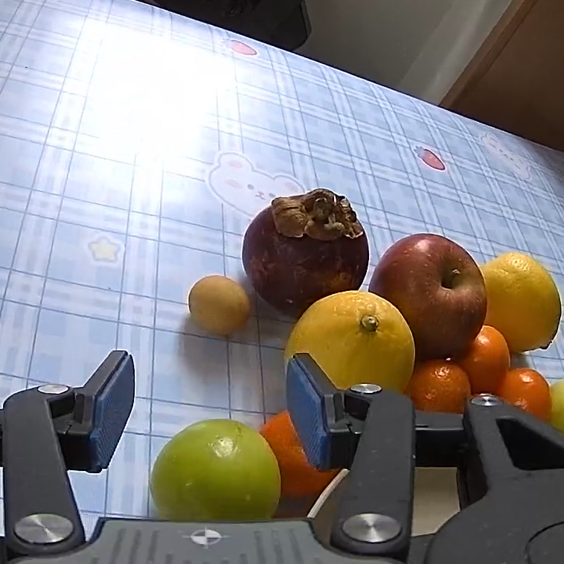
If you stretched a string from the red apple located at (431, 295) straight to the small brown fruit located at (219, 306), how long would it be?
approx 10.1 cm

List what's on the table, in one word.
Fruits

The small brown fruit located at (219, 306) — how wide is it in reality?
Somewhere near 3.0 cm.

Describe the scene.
A gripper with blue-padded fingers reaches over a table covered with a blue and white checked cloth decorated with cartoon prints. Various round fruits, in purple, red, yellow, orange, green and light brown, are grouped mostly toward the right. Bright light reflects off the upper left of the table.

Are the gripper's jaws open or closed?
Open

